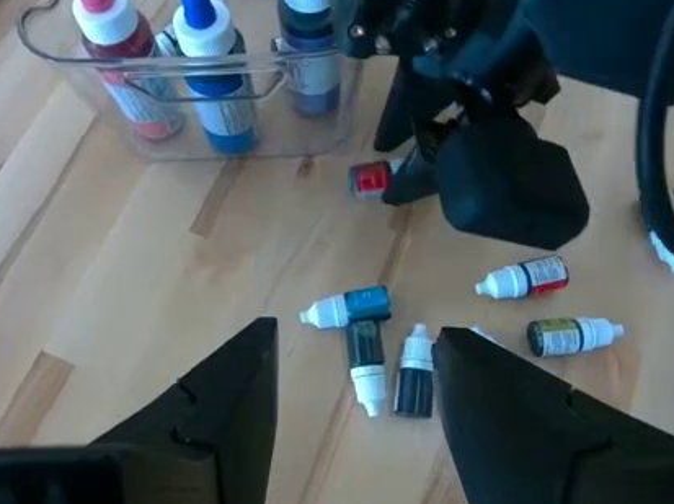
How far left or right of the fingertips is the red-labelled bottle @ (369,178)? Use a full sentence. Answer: Lining my fingers up with the red-labelled bottle @ (369,178) takes a sideways move of 0.9 inches right.
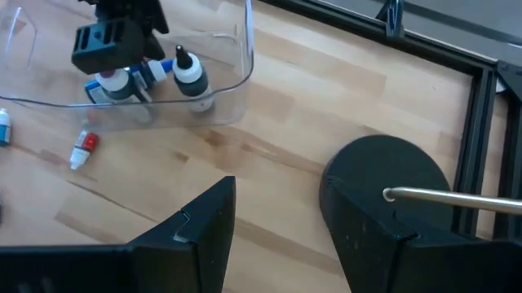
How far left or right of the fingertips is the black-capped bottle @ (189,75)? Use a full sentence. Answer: Lining my fingers up with the black-capped bottle @ (189,75) takes a sideways move of 3.5 inches left.
